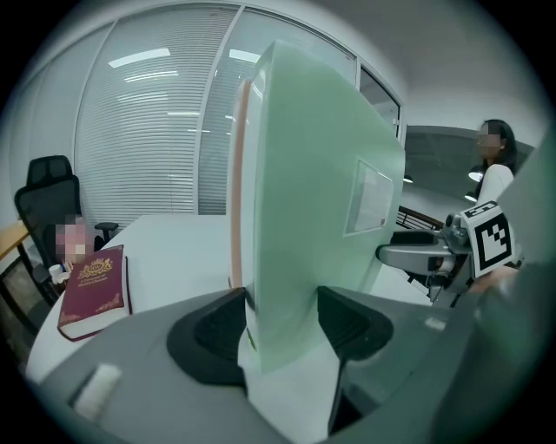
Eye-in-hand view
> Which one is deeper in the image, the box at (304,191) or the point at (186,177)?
point at (186,177)
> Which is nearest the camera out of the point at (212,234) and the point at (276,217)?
point at (276,217)
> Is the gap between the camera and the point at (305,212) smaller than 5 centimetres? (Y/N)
N
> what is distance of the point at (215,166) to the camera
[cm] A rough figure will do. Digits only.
71
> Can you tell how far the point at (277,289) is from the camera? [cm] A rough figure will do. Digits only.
8
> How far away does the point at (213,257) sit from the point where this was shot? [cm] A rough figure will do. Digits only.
34
